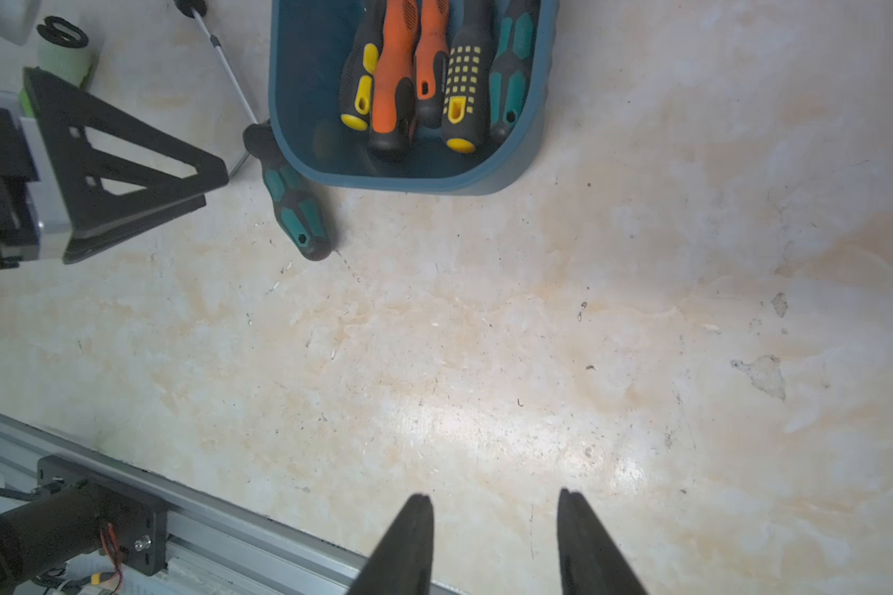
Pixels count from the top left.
Camera-to-teal-and-black screwdriver at (519, 49) range?
20.0 cm
Operator question: is the teal-and-black screwdriver at (519, 49) on the right of the gripper? Reply YES or NO.
YES
